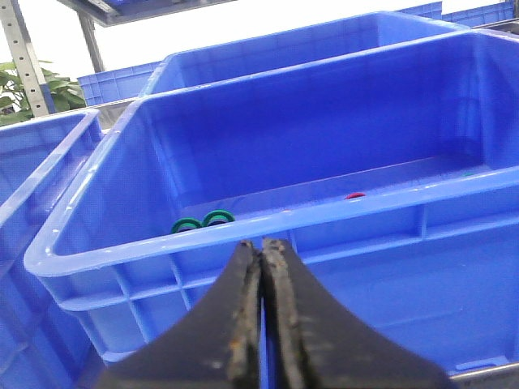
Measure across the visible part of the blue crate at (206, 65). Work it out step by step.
Actual size ≈ 42.8 cm
Edge pixels: (151, 77), (430, 19)
Size in the image = √((430 - 151)² + (77 - 19)²) = 285 px
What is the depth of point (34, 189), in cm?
30.4
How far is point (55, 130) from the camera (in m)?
0.482
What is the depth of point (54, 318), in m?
0.305
